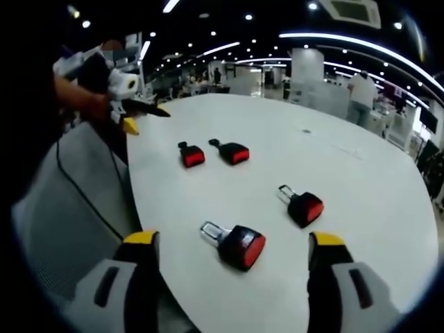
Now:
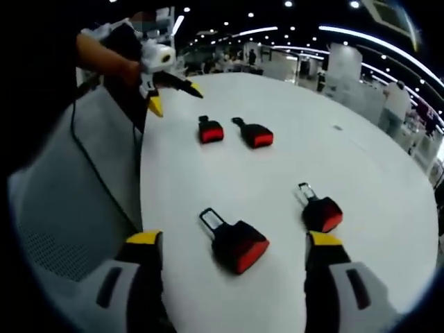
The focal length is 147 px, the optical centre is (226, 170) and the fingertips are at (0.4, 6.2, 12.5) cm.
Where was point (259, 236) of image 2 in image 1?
[256, 234]
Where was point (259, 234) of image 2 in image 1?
[255, 233]
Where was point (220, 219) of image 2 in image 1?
[219, 228]
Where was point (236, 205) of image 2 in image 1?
[227, 213]
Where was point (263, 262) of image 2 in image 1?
[264, 255]
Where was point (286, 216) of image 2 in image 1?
[273, 214]
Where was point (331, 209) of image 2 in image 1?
[311, 201]
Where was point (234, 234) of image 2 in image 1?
[235, 237]
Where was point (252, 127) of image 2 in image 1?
[229, 146]
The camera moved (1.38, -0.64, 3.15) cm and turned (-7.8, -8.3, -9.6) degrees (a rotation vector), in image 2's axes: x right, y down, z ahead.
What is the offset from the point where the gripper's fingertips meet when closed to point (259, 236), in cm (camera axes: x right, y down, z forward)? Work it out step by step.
Match in image 1: (256, 234)
Lens distortion: small
Without the rotation = (256, 234) rotated by (7.8, 8.3, 9.6) degrees = (267, 219)
Parallax in y = 219 - 236 = -17 px
Pixels from centre = 219 - 170 = 49 px
Depth = (focal length × move down - pixels from centre × move ahead) / parallax = (147 × (-0.64) - 49 × 3.15) / (-17) = (-94.08 - 154.35) / (-17) = -248.43 / (-17) = 14.6 cm
Right of the camera ≈ 3.7 cm
Down from the camera ≈ 7.3 cm
Offset = (right, down, depth) - fingertips = (3.7, 7.3, 14.6) - (0.4, 6.2, 12.5) = (3.3, 1.1, 2.1) cm
Between the fingers? no
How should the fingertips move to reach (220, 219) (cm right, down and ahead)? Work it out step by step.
Match in image 1: (219, 228)
Lens distortion: too large to triangulate
Estimated depth ≈ 17.7 cm
Right of the camera ≈ -0.7 cm
Down from the camera ≈ 6.2 cm
Offset = (right, down, depth) - fingertips = (-0.7, 6.2, 17.7) - (0.4, 6.2, 12.5) = (-1.1, 0.0, 5.2) cm
Between the fingers? no
